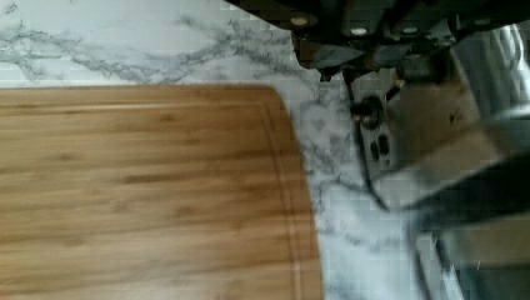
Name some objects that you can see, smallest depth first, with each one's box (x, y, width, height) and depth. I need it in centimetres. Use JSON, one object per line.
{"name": "shiny metal container", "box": [354, 22, 176, 188], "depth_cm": 25.8}
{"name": "wooden cutting board", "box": [0, 86, 322, 214], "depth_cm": 30.8}

